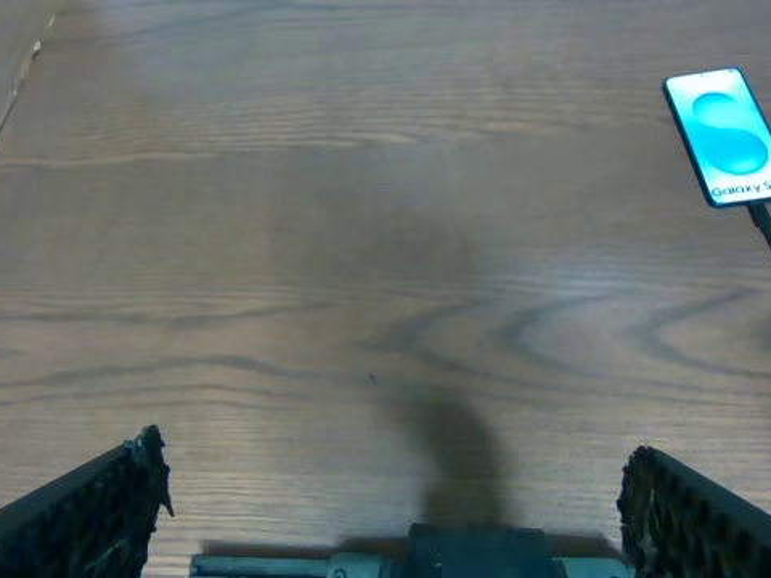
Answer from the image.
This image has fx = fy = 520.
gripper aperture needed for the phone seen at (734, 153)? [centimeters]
8.2 cm
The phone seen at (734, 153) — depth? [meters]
0.482 m
